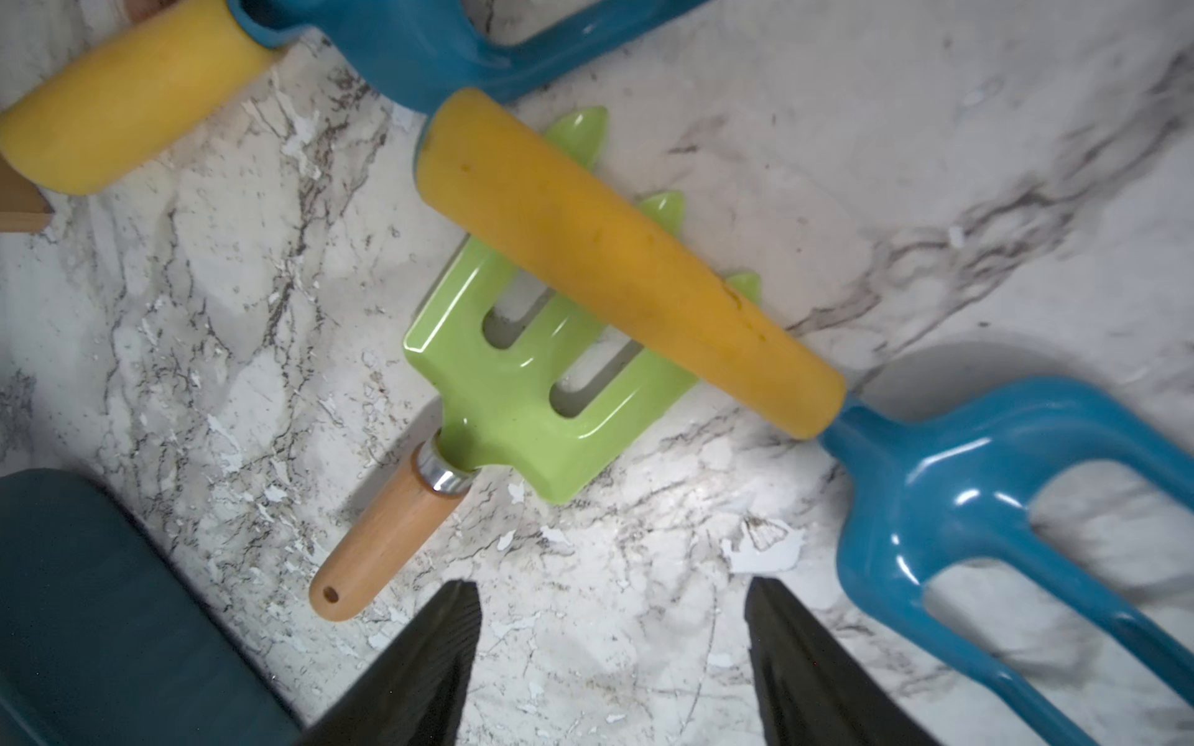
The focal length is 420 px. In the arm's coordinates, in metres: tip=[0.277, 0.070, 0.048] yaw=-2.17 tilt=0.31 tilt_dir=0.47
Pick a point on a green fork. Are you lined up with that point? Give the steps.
Green fork: pixel (515, 395)
Spot straight below the gripper: (637, 497)
Error right in the picture: about -0.036 m
Error up in the picture: about 0.033 m
Picture right, in the arm's axes = (cos(yaw), sin(yaw)) = (cos(-2.17), sin(-2.17)) = (-0.564, -0.826)
Picture up, in the arm's axes = (-sin(yaw), cos(yaw)) = (0.826, -0.564)
Move = error right * picture right + error up * picture up = -0.036 * (-0.564, -0.826) + 0.033 * (0.826, -0.564) = (0.048, 0.011) m
New position = tip + move = (0.277, 0.070) + (0.048, 0.011) = (0.325, 0.081) m
Length of the move = sqrt(0.048^2 + 0.011^2) = 0.049 m
Lined up (within 0.02 m)? 0.049 >= 0.02, so no
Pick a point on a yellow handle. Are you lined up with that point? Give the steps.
Yellow handle: pixel (620, 271)
Spot straight below the gripper: (637, 497)
Error right in the picture: about 0.001 m
Error up in the picture: about 0.070 m
Picture right, in the arm's axes = (cos(yaw), sin(yaw)) = (cos(-2.17), sin(-2.17)) = (-0.564, -0.826)
Picture up, in the arm's axes = (-sin(yaw), cos(yaw)) = (0.826, -0.564)
Move = error right * picture right + error up * picture up = 0.001 * (-0.564, -0.826) + 0.070 * (0.826, -0.564) = (0.057, -0.040) m
New position = tip + move = (0.277, 0.070) + (0.057, -0.040) = (0.334, 0.030) m
Length of the move = sqrt(0.057^2 + (-0.040)^2) = 0.070 m
Lined up (within 0.02 m)? 0.070 >= 0.02, so no
